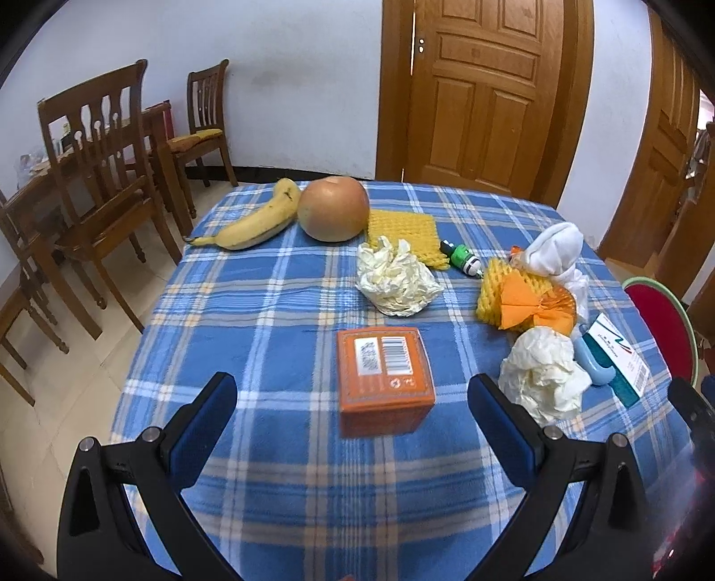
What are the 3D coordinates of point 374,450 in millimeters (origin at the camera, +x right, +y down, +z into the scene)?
(12, 89, 140)

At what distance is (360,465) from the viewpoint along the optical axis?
0.134m

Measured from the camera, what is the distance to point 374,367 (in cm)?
12.5

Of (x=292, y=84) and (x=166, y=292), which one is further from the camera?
(x=292, y=84)

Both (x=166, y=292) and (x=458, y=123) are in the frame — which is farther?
(x=458, y=123)

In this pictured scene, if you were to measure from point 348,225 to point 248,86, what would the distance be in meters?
1.655

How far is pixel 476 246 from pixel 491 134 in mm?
1331

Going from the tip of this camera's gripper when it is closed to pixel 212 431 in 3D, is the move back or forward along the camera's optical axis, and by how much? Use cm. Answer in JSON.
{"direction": "back", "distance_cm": 5.0}

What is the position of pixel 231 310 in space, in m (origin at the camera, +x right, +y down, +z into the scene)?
(-0.101, 0.012, 0.209)

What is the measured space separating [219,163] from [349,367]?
204.4cm

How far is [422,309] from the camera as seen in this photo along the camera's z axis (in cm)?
21.6

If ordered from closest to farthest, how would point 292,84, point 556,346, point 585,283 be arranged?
1. point 556,346
2. point 585,283
3. point 292,84

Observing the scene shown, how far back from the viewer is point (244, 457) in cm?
13.2

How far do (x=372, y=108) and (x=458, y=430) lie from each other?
1409 millimetres

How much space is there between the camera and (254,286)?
22.9 cm

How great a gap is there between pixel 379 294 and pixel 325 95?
1.433 metres

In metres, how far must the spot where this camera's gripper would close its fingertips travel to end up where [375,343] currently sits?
0.016

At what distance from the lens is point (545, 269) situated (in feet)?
0.619

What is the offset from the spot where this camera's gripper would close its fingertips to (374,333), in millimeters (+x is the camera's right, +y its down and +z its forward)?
(10, -16, 8)

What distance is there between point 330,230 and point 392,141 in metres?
1.225

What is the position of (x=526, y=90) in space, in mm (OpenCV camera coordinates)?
(870, -1037, 887)

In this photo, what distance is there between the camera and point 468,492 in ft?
0.387

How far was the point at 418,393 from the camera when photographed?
0.379ft

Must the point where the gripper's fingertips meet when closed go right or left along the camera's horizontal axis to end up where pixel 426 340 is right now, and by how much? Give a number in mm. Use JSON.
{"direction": "right", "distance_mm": 53}

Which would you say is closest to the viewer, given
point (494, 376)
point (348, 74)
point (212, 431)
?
point (212, 431)

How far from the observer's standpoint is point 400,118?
1184 mm

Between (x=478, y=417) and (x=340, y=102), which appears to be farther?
(x=340, y=102)
